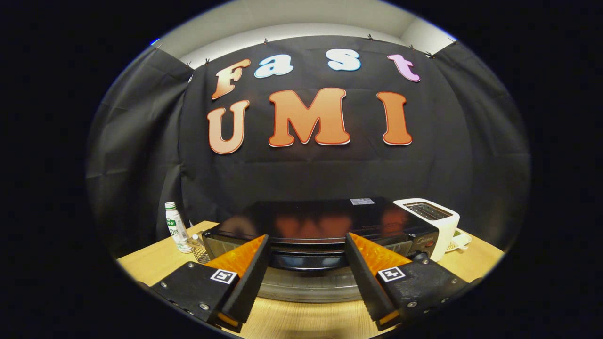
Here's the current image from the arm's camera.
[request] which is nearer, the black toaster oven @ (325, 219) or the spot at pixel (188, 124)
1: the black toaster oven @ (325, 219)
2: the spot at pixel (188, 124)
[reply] 1
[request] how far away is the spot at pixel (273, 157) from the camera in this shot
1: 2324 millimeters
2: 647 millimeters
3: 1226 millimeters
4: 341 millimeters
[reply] 2
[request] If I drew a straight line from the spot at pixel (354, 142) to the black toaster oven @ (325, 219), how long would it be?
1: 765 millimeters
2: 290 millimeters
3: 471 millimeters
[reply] 3
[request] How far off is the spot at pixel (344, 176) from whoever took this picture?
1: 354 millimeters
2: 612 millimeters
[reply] 2
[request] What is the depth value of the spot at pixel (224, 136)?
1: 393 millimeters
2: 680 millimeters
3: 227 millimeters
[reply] 2
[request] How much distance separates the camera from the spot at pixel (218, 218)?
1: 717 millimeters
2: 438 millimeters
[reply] 1
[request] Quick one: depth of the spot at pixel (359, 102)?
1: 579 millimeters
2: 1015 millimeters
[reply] 1
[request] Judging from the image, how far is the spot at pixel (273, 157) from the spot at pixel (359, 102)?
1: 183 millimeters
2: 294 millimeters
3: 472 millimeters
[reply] 3
